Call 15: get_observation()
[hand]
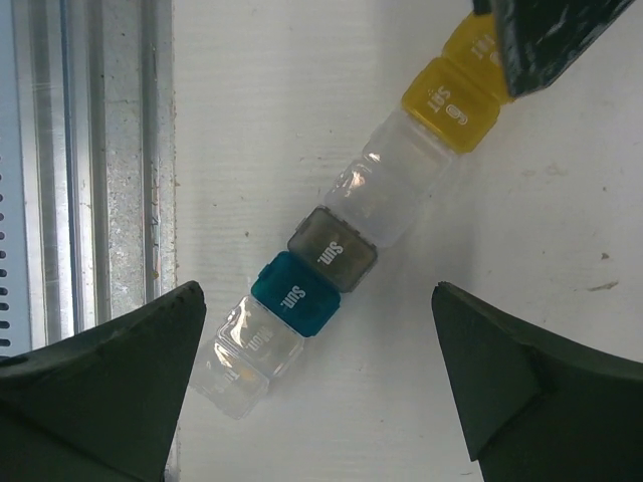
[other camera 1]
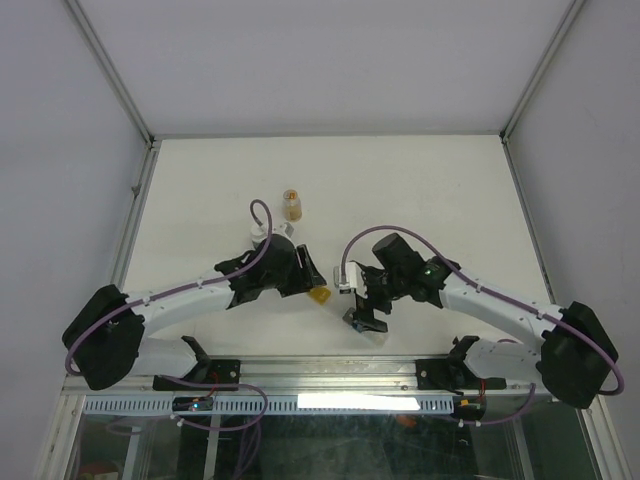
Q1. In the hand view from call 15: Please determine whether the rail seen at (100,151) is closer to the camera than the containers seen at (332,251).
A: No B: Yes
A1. A

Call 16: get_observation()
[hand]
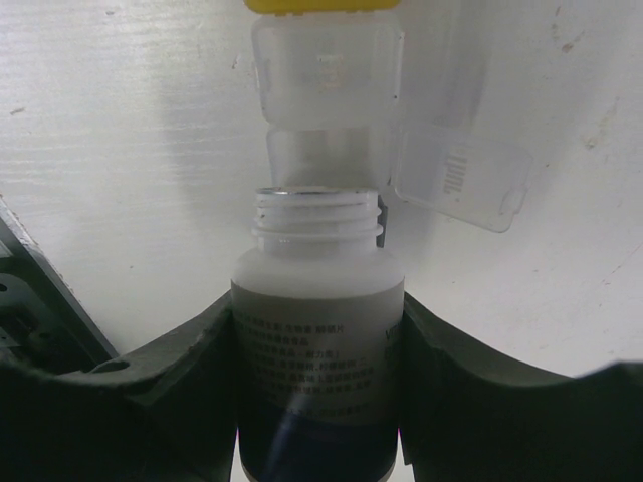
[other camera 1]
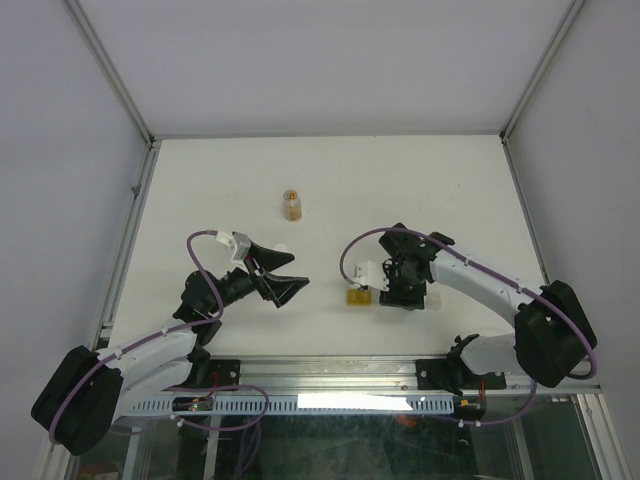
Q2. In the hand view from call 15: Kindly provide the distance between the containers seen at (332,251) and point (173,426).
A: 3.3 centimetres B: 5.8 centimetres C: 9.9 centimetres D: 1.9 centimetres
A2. C

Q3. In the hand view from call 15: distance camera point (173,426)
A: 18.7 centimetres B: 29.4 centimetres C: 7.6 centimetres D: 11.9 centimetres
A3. D

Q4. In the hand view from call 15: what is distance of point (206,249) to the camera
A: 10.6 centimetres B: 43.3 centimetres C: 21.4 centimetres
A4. C

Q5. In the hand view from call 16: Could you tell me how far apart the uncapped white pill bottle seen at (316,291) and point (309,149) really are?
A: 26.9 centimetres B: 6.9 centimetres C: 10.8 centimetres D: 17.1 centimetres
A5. B

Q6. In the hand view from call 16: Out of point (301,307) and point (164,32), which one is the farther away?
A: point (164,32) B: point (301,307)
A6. A

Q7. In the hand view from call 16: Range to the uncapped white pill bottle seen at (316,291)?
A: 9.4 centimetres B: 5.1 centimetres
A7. A

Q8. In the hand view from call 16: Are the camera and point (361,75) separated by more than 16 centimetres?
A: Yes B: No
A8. B

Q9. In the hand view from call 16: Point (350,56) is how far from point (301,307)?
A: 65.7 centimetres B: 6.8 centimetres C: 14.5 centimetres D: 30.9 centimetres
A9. B

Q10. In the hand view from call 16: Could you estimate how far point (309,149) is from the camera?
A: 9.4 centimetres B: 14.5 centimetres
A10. B

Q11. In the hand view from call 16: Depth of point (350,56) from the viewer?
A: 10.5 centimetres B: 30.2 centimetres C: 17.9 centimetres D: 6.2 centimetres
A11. A

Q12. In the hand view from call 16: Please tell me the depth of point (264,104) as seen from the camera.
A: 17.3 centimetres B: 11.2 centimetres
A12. B

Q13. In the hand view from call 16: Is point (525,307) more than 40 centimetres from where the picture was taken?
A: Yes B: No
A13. B

